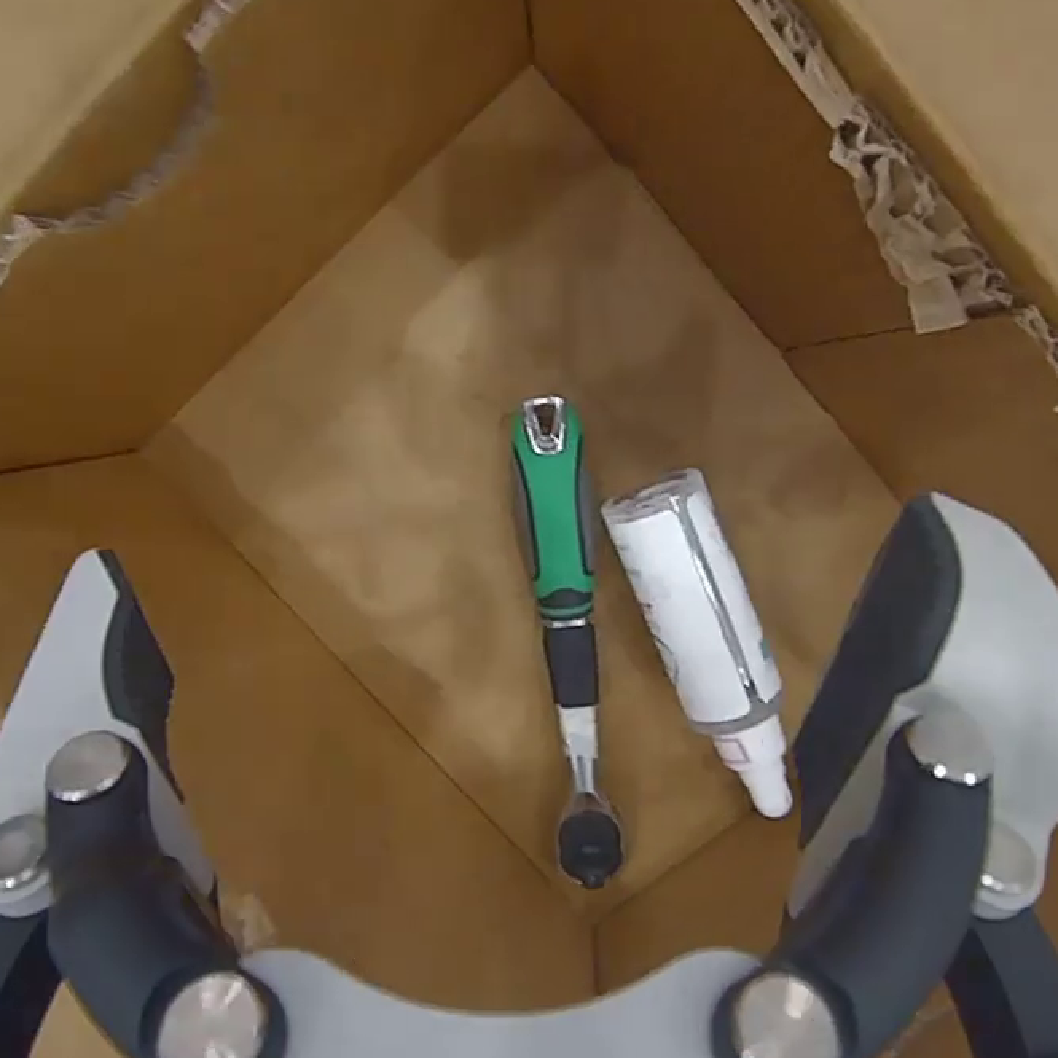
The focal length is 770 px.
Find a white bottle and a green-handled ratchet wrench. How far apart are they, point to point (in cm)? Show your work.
White bottle: at (695, 622), depth ≈ 27.3 cm
Green-handled ratchet wrench: at (560, 556), depth ≈ 29.0 cm
Offset across the image ≈ 5.2 cm
Depth offset = 29.0 - 27.3 = 1.7 cm
Straight-line distance = √(offset across the image² + depth offset²) = √(5.2² + 1.7²) = 5.5 cm
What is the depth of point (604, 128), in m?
0.275
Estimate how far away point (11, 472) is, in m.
0.235
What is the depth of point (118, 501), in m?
0.269
